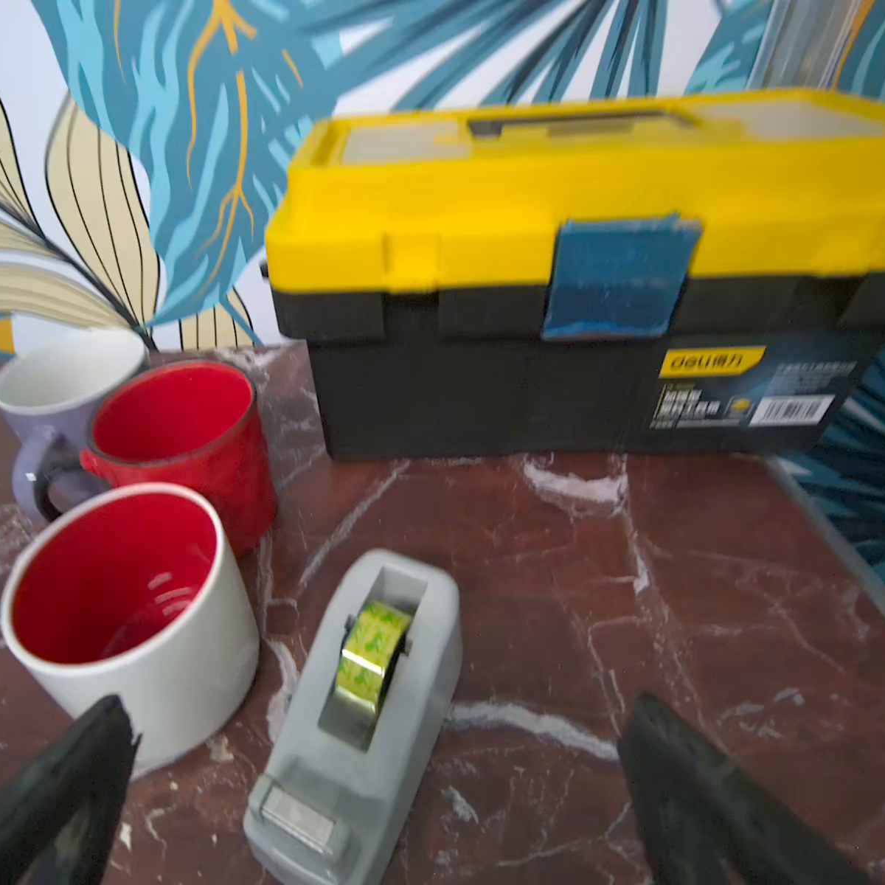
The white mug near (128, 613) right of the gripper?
no
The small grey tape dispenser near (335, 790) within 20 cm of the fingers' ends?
yes
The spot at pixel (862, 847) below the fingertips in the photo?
yes
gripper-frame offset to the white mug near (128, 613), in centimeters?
left: 12.9 cm, down: 10.5 cm, forward: 13.0 cm
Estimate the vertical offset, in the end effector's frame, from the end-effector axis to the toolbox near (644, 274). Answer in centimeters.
up: 4.5 cm
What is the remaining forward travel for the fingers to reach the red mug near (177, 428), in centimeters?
21.6 cm
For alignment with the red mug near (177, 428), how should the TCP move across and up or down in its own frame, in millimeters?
left: 125 mm, down: 47 mm
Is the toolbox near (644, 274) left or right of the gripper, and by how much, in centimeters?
right: 13.2 cm
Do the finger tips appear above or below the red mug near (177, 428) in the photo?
below
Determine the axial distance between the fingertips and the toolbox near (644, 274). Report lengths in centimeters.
19.2 cm
